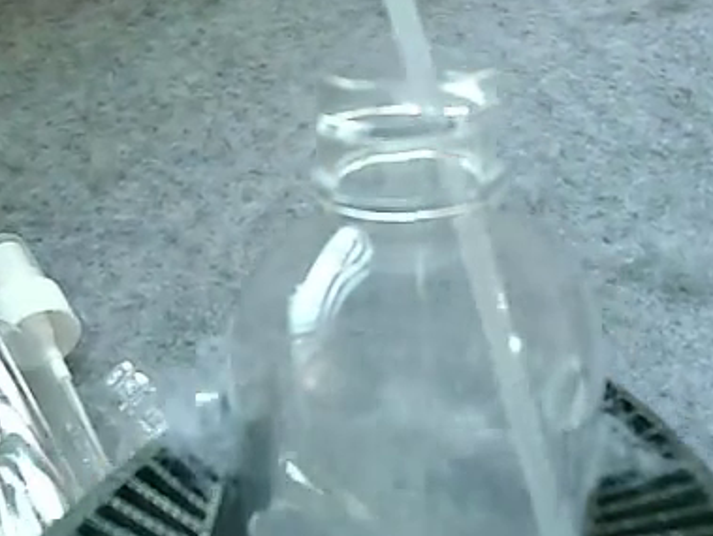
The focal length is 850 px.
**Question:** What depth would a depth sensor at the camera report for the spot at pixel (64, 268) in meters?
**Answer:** approx. 0.275 m

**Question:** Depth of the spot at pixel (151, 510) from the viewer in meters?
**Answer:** approx. 0.102 m

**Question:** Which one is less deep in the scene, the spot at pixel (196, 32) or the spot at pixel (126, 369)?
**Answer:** the spot at pixel (126, 369)

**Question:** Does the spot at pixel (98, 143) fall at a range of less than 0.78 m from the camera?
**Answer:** yes

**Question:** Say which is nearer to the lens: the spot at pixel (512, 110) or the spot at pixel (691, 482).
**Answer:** the spot at pixel (691, 482)

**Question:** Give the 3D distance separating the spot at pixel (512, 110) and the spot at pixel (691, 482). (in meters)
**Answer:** approx. 0.263 m

